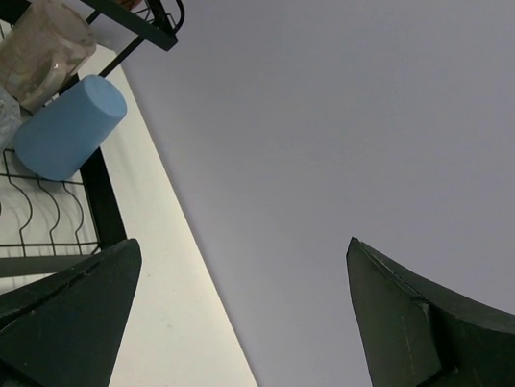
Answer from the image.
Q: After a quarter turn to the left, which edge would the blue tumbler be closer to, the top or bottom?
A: bottom
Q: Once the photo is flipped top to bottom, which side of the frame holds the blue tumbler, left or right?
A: left
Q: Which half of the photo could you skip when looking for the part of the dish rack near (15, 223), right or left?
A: right
